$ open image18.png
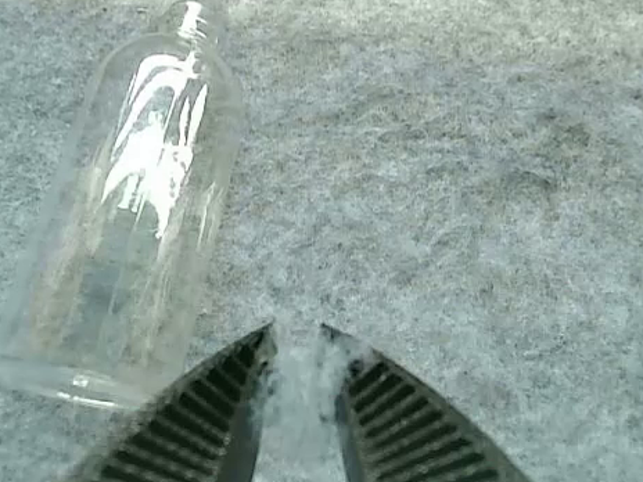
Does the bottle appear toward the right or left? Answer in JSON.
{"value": "left"}
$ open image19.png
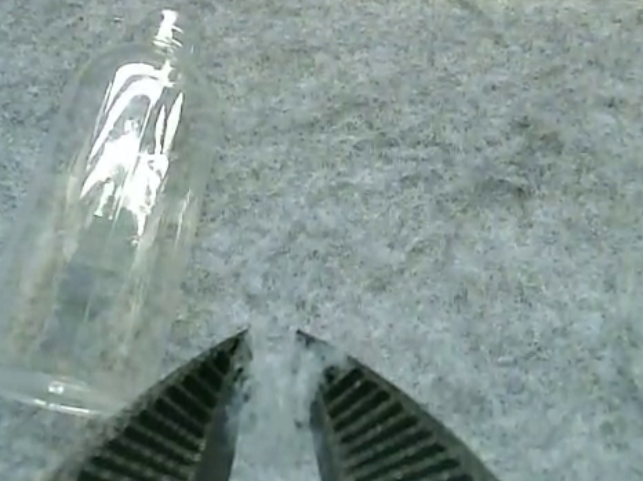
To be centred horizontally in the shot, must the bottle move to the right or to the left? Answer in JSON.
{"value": "right"}
